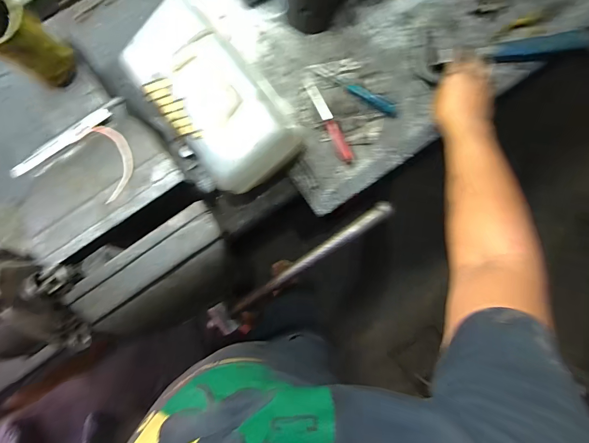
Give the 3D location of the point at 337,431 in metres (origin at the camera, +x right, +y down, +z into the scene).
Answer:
(0.035, 0.174, 0.262)

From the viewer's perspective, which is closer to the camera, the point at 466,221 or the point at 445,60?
the point at 466,221

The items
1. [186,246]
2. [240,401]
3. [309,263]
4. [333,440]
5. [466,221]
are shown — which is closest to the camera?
[333,440]

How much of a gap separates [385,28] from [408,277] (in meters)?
1.030

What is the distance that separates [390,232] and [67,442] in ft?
5.596

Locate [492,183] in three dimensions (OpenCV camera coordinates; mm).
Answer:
(261, -51, 417)

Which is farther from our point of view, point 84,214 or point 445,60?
point 445,60

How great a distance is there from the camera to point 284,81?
0.629 metres

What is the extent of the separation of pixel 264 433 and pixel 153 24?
0.538 m

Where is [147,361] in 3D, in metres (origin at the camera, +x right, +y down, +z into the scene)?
(-0.690, 0.656, 1.484)

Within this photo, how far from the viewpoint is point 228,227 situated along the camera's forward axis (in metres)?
0.630

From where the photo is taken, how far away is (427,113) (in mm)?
630

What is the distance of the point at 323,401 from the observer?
0.297 metres

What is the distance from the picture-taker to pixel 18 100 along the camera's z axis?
61.4 centimetres

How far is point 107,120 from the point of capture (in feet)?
1.487

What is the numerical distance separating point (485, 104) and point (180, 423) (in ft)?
1.976

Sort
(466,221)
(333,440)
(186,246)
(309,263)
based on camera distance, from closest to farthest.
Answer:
(333,440), (186,246), (466,221), (309,263)

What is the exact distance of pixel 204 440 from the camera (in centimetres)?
30.1

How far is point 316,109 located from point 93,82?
38.7cm

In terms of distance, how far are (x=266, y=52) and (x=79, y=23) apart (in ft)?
1.298

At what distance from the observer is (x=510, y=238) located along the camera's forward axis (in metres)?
0.376

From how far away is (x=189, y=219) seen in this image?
14.79 inches

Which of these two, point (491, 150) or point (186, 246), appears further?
point (491, 150)
